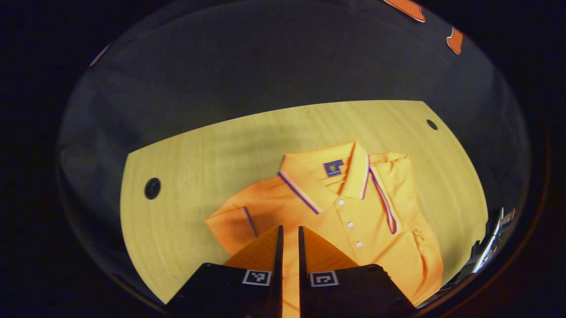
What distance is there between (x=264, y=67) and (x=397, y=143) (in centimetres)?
36.9

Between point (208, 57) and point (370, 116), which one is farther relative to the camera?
point (370, 116)

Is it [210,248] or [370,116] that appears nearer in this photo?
[210,248]

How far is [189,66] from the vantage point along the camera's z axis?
0.659ft

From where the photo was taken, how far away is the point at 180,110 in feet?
0.969

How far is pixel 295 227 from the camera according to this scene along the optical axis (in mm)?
225

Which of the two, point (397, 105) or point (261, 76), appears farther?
point (397, 105)

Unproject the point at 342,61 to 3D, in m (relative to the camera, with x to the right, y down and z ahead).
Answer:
(0.129, -0.250, 0.271)

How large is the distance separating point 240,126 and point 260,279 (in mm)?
368

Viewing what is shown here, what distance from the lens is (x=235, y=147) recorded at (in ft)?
1.114

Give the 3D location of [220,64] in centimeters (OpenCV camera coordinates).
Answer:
(-11.8, -19.8, 22.4)

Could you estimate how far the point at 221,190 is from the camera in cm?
28.7

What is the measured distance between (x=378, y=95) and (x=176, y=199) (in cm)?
64.4

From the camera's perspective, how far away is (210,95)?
0.289 meters

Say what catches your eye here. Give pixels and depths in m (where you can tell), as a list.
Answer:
- wooden table [199,170]: 0.314 m
- orange polo shirt [331,214]

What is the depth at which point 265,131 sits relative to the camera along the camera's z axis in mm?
358

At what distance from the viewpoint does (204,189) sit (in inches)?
11.37

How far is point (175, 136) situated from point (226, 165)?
0.713 ft
